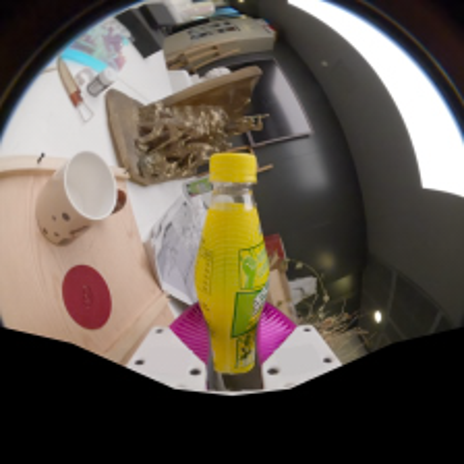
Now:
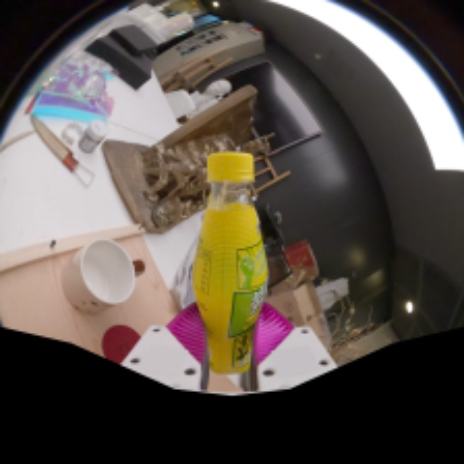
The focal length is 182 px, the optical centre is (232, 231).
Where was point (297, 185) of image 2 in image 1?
[277, 180]
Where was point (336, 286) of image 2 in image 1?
[304, 284]
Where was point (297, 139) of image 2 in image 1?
[284, 136]
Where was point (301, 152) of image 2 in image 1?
[286, 148]
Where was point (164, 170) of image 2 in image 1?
[159, 123]
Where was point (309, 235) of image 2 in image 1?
[282, 230]
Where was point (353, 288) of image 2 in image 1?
[320, 289]
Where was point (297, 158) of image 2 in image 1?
[281, 154]
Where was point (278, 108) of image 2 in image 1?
[272, 104]
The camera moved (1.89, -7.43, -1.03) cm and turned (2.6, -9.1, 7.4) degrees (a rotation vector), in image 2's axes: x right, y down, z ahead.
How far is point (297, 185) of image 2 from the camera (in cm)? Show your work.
In image 1: (277, 180)
Lens distortion: small
With the camera's turn undone = (277, 180) rotated by (-2.6, 9.1, -7.4) degrees = (301, 179)
Shift in y = 179 - 185 = -6 px, too small to triangulate
Estimated depth ≈ 224.4 cm
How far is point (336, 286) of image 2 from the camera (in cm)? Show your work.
In image 1: (304, 284)
Lens distortion: too large to triangulate
Estimated depth ≈ 194.1 cm
